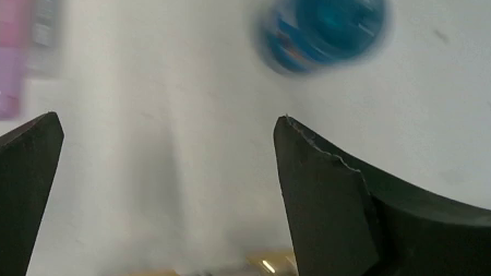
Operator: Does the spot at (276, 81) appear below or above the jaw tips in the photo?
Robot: above
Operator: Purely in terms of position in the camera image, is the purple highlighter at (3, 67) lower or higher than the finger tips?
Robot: higher
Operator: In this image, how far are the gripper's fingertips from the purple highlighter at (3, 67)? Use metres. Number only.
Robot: 0.16
